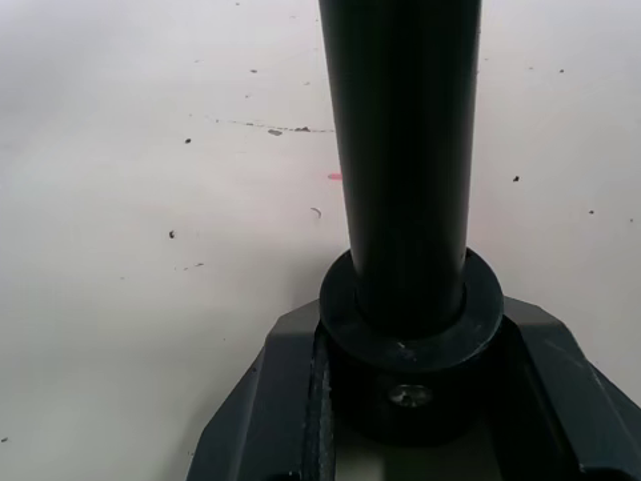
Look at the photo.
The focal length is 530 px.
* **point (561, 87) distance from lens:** 16 centimeters
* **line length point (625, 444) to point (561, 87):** 13 centimeters
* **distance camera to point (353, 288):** 8 centimeters
